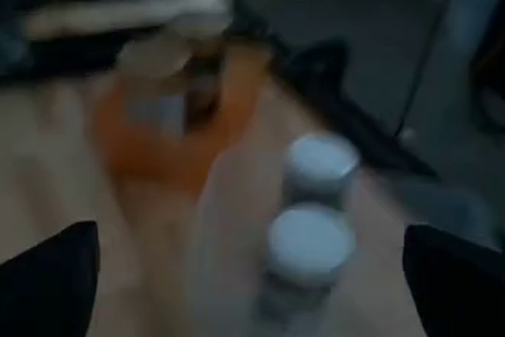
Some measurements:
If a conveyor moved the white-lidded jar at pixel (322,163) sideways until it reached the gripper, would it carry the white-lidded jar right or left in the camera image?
Left
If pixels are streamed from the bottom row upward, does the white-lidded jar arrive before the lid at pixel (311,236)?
No
